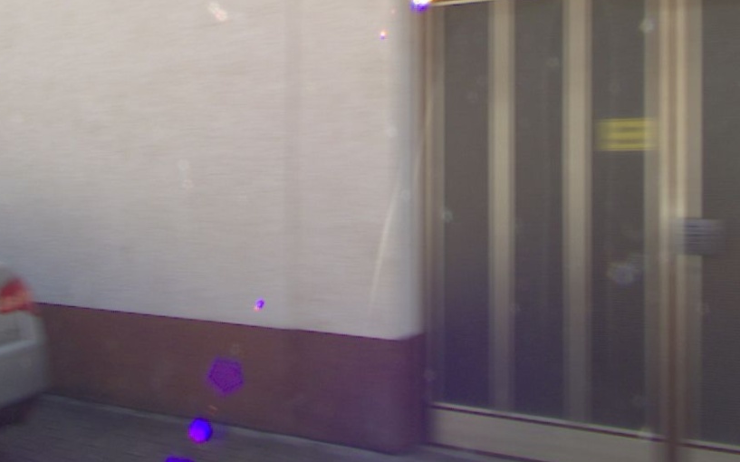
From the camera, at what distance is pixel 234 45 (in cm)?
512

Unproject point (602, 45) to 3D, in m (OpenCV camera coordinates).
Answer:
(1.14, -0.88, 4.41)

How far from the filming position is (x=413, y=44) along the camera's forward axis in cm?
483

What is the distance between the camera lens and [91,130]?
222 inches

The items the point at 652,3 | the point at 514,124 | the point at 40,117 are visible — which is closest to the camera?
the point at 652,3

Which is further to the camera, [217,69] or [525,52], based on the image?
[217,69]

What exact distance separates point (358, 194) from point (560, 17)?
1.36 meters

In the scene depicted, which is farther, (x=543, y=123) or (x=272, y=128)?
(x=272, y=128)

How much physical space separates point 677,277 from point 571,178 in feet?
2.16

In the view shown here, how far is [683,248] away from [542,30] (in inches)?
49.0

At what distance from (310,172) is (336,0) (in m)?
0.93

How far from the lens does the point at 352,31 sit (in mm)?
4784

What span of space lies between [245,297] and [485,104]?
5.66ft

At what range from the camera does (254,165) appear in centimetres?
508

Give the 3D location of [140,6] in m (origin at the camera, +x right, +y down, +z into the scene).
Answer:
(-1.44, -1.35, 5.41)

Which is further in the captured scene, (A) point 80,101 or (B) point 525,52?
(A) point 80,101

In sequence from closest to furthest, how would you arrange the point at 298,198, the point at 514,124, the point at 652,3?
the point at 652,3, the point at 514,124, the point at 298,198

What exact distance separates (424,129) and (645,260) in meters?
1.32

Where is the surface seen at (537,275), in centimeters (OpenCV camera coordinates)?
(85, 21, 465)

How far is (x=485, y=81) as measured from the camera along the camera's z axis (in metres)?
4.76

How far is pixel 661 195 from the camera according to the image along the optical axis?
460 centimetres

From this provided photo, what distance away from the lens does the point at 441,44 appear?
4790mm

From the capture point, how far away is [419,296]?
494cm
